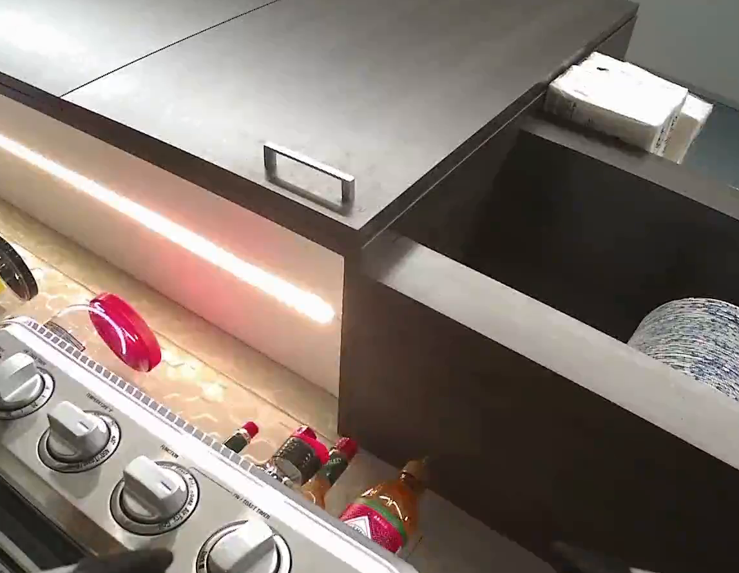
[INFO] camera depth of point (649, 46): 1815 mm.
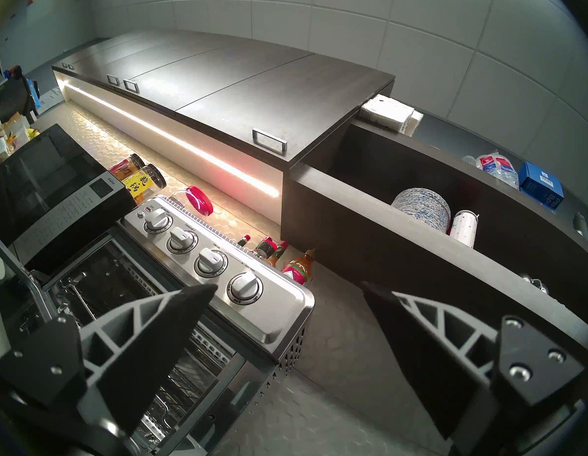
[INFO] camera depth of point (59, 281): 336 mm.
